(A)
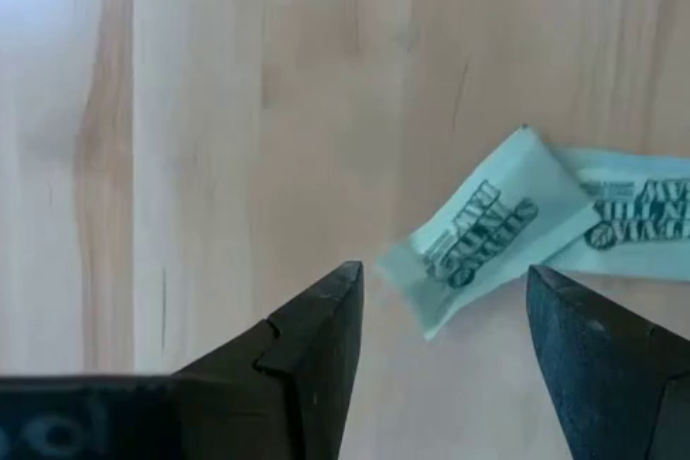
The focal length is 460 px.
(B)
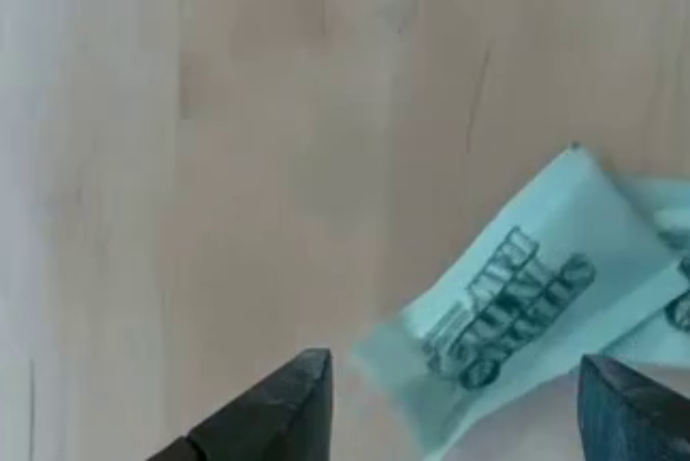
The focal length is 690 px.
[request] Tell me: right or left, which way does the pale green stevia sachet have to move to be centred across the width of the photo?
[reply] Left.
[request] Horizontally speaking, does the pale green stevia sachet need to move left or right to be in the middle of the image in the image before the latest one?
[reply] Left.
